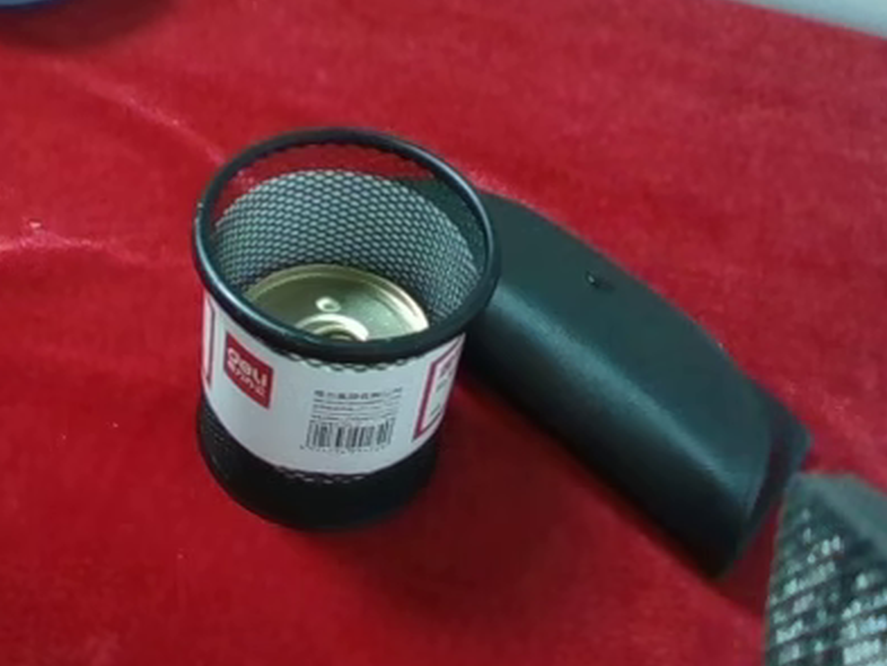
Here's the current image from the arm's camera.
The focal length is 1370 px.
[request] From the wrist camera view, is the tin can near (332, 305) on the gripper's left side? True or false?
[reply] False.
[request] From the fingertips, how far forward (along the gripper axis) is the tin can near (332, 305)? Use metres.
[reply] That'd be 0.300 m.
